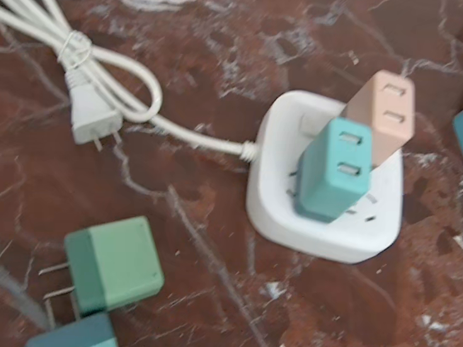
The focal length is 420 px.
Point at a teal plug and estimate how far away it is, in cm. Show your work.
Location: (335, 160)
Edge pixels: (328, 222), (340, 117)
Span in pixels = √((340 - 328)² + (222 - 117)²) = 106 px
Physical span ≈ 5.5 cm
Distance from the camera = focal length × physical span / span in pixels = 420 × 5.5 / 106 = 21.8 cm
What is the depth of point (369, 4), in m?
0.39
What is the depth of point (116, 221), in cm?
26.4
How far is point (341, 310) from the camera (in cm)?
27.7
